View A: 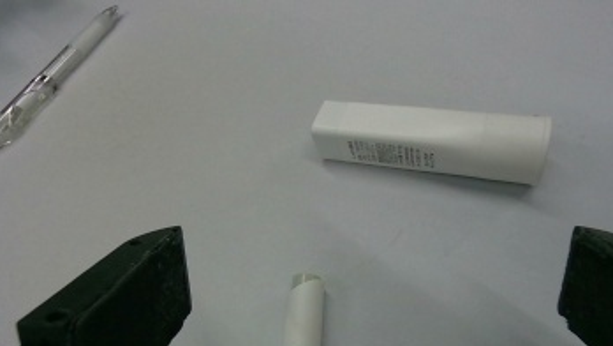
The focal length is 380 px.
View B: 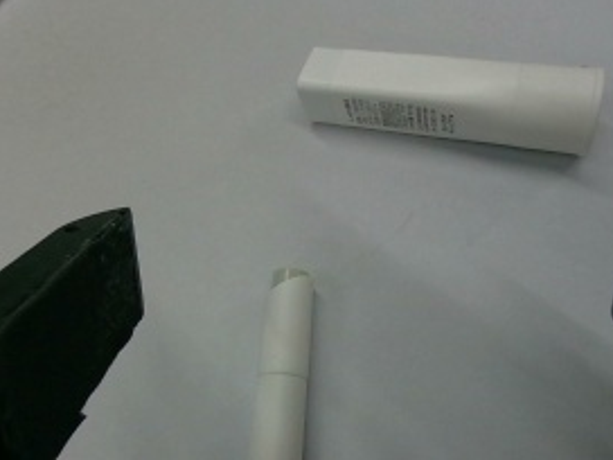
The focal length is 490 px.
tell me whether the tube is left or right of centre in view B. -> Right
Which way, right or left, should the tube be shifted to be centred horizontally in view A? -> Left
